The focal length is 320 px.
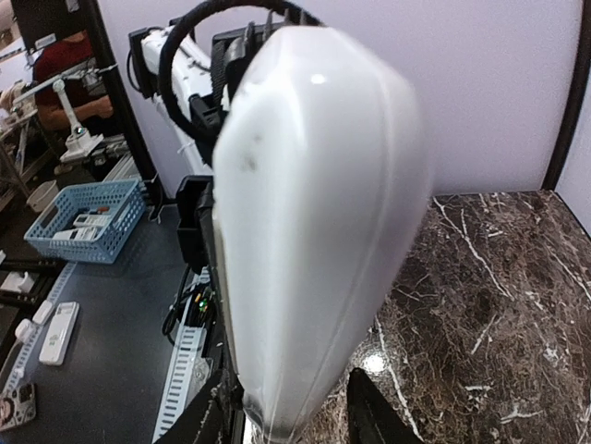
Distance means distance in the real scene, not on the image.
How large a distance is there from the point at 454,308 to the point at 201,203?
441 mm

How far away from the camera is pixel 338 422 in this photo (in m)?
0.344

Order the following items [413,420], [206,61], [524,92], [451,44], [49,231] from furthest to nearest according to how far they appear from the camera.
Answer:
1. [49,231]
2. [524,92]
3. [451,44]
4. [413,420]
5. [206,61]

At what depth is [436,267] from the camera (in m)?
0.499

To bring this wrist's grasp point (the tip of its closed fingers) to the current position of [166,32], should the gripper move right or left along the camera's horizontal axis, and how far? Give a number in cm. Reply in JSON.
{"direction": "left", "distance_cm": 15.4}

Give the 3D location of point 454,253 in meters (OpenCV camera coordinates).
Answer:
(0.302, 0.056, 0.513)

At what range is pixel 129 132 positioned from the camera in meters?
0.622

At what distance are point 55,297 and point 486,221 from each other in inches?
36.75

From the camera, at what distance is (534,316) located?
38.4cm

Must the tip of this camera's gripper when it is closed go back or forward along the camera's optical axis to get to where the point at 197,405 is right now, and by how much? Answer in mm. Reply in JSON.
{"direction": "back", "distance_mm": 22}

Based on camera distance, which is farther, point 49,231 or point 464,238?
point 49,231

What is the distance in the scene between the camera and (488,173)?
2.118ft

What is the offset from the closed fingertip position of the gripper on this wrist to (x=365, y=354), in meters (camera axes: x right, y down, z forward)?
(0.110, 0.133, 0.316)

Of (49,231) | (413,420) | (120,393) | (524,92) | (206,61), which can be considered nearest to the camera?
(206,61)

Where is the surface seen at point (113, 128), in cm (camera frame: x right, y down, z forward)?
(-70.8, -38.4, 111.8)

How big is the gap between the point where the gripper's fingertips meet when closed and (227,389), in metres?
0.022

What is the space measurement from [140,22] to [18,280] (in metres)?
0.691

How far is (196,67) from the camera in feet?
0.973

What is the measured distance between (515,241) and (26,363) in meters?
0.992

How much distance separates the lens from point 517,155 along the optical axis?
60.7cm

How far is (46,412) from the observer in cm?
36.3

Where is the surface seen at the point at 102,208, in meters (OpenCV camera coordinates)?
(-0.501, -0.038, 0.762)

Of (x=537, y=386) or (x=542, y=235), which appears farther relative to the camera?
(x=542, y=235)

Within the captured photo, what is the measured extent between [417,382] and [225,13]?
0.651 m

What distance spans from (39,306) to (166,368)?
1.286 ft

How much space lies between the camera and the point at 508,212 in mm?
564
